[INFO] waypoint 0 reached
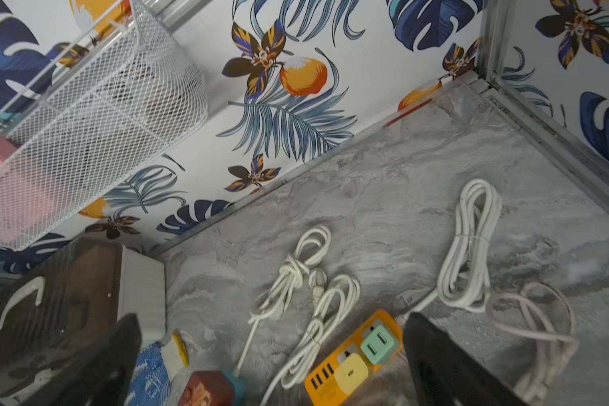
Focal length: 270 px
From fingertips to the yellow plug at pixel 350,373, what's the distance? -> approx 0.351 m
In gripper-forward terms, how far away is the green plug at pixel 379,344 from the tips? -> 0.173 m along the approach axis.
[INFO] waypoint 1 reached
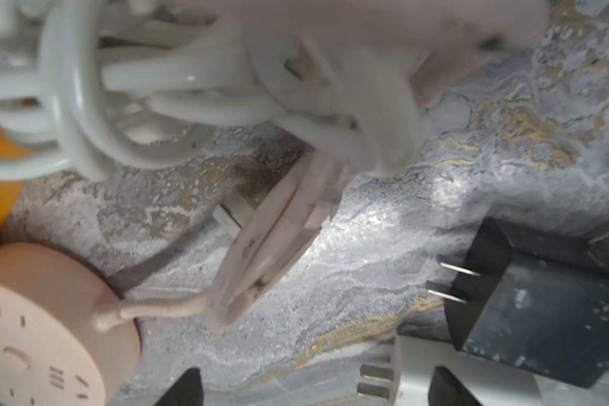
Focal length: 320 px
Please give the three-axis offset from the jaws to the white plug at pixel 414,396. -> You'd move 0.040 m right, 0.043 m down and 0.027 m forward.
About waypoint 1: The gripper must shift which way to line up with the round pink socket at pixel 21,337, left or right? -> The round pink socket at pixel 21,337? left.
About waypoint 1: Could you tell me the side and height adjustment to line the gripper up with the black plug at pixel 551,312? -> You'd go 0.079 m right and 0.008 m up.
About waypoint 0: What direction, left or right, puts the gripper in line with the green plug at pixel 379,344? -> That's right.
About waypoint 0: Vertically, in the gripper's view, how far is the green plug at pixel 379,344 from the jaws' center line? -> A correction of 0.267 m down.
